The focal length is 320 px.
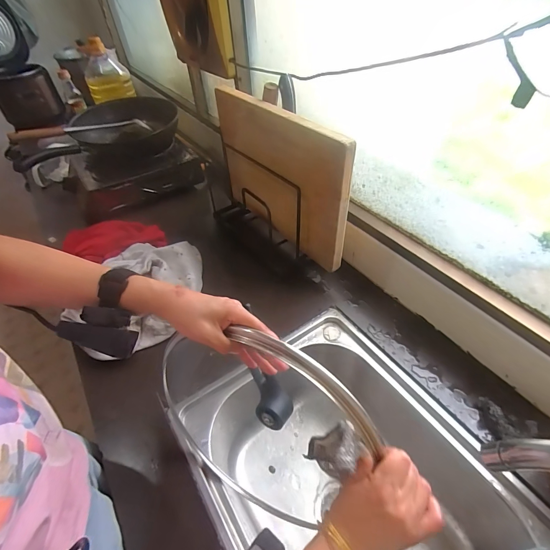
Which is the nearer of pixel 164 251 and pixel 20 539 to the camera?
pixel 20 539

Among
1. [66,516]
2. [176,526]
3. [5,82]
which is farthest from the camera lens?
[5,82]

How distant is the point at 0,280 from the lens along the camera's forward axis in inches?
12.68

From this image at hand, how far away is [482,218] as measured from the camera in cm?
73.1

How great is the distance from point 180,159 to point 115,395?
2.205 ft

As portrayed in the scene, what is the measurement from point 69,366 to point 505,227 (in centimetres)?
93.5

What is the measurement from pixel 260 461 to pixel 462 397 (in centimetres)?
39.9

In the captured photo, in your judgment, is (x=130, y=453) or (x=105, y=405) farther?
(x=105, y=405)

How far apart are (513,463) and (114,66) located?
1509mm

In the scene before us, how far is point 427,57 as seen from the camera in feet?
1.379

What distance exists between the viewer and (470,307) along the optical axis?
546 mm

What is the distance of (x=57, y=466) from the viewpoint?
0.972 feet

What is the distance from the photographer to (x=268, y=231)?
84.2 cm

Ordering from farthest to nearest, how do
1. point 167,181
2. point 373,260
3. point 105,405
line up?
point 167,181
point 373,260
point 105,405

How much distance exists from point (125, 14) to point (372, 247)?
1.597 meters

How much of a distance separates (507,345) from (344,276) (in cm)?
32.8

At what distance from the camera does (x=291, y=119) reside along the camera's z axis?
557mm

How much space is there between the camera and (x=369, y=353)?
618mm

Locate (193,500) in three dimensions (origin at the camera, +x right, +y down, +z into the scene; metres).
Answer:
(-0.116, 0.319, 0.451)

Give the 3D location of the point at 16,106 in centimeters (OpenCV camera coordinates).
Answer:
(-112.6, -73.1, 138.8)

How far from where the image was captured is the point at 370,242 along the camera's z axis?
2.236ft

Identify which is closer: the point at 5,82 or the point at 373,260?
the point at 373,260

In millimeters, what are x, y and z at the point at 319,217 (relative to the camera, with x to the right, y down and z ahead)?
(86, -110, 613)
